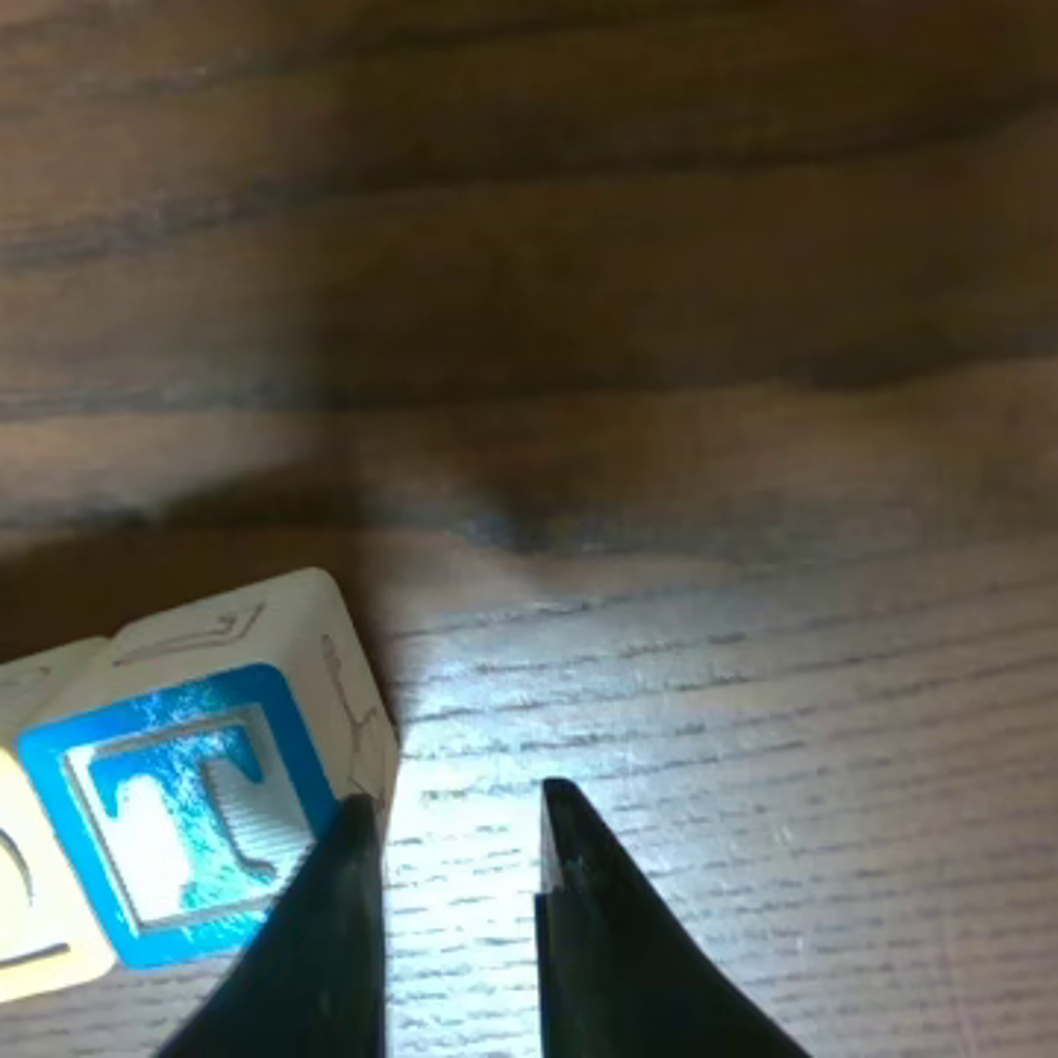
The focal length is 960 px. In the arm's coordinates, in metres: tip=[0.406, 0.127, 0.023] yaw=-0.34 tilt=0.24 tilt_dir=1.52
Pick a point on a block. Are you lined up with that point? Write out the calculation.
Block: at (216, 730)
Where the gripper would land: (448, 738)
Offset right in the image ≈ -0.021 m
Offset up in the image ≈ 0.014 m
Image right, in the arm's axes = (cos(yaw), sin(yaw)) = (cos(-0.34), sin(-0.34)) = (0.943, -0.333)
Image up, in the arm's axes = (-sin(yaw), cos(yaw)) = (0.333, 0.943)
Move = offset right × image right + offset up × image up = -0.021 × (0.943, -0.333) + 0.014 × (0.333, 0.943) = (-0.015, 0.020) m
Goal = tip + move = (0.406, 0.127) + (-0.015, 0.020) = (0.391, 0.147) m
Distance to move = √((-0.015)² + 0.020²) = 0.025 m
Lined up (within 0.02 m)? 0.025 ≥ 0.02, so no
